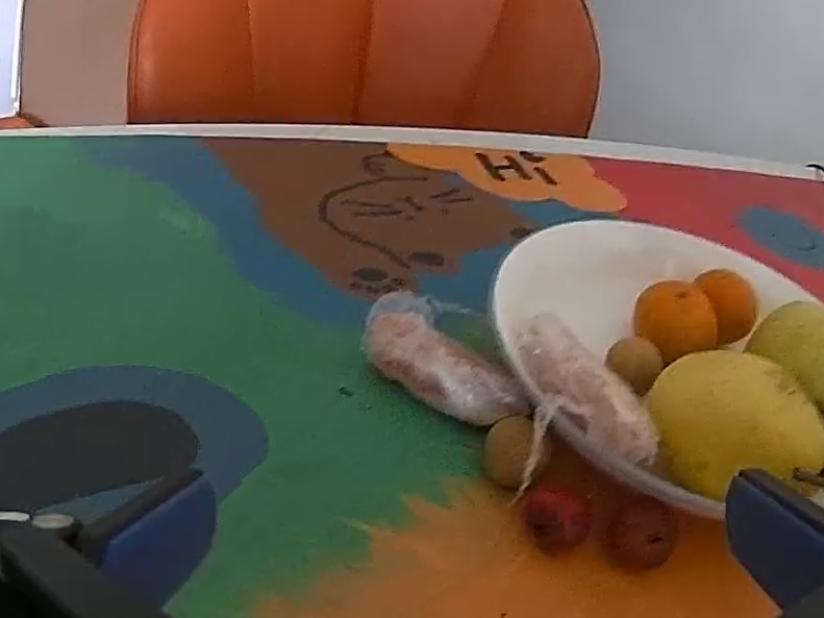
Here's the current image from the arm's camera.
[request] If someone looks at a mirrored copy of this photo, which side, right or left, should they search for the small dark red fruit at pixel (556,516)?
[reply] left
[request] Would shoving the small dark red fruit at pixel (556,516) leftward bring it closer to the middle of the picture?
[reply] yes
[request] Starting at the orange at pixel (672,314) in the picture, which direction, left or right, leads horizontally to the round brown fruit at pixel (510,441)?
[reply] left
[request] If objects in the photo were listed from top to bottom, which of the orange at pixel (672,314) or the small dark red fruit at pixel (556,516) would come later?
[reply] the small dark red fruit
